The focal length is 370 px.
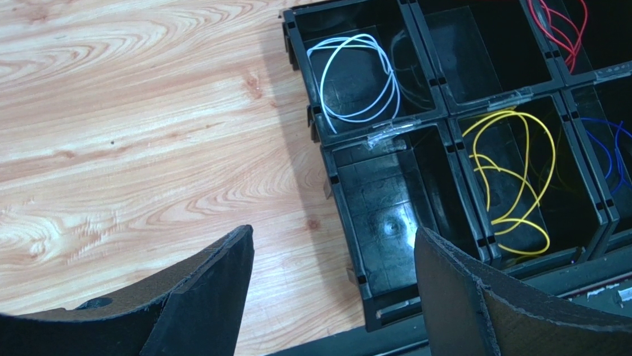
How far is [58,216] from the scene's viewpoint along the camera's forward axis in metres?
0.39

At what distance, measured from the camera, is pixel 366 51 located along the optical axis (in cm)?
42.9

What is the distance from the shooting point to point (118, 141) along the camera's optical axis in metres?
0.41

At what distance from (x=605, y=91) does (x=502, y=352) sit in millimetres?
481

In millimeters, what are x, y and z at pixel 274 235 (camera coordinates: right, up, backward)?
(-43, -61, -391)

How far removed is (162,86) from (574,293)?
515 mm

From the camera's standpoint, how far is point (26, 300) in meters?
0.38

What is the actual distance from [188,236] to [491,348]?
360 millimetres

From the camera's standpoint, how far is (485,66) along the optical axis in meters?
0.43

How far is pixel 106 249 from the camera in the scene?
385 millimetres

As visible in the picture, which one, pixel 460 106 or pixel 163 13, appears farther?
pixel 163 13

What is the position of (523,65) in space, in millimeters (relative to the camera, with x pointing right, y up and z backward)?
(218, 118, -375)

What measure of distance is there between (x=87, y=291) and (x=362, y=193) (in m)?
0.30

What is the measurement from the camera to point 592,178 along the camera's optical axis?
1.078 feet

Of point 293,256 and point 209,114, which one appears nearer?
point 293,256

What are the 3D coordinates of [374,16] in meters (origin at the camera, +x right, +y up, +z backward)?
(0.067, 0.184, -0.420)

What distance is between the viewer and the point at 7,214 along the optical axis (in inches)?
15.38

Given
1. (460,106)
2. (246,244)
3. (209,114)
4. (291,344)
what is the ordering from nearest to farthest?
(246,244) → (460,106) → (291,344) → (209,114)

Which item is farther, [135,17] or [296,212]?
[135,17]

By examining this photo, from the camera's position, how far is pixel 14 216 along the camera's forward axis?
39.0 cm

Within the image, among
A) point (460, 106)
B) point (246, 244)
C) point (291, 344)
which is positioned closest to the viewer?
point (246, 244)

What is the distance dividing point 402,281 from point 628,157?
30.2cm

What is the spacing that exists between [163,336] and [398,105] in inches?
14.74
